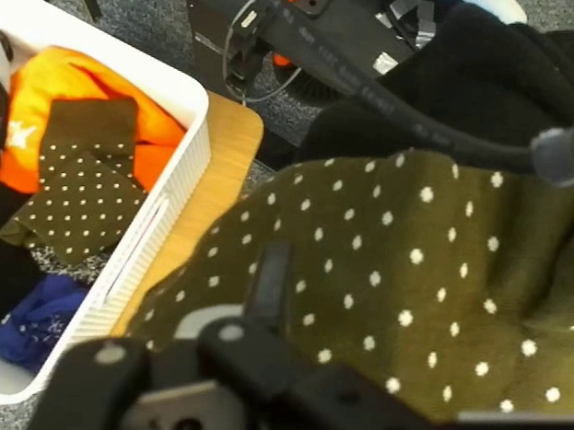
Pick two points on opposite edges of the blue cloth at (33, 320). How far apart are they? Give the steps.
Real span ≈ 9.0 cm
Edge pixels: (8, 361), (64, 274)
Apparent span = √((64 - 8)² + (361 - 274)²) = 103 px
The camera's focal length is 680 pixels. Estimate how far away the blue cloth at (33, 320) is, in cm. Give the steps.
Depth = focal length × real span / apparent span = 680 × 9.0 / 103 = 59.4 cm
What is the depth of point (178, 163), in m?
0.556
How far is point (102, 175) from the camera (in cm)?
61.3
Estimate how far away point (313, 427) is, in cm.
8.7
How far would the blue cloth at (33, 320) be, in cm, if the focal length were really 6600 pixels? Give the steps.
Depth = focal length × real span / apparent span = 6600 × 9.0 / 103 = 576.7 cm
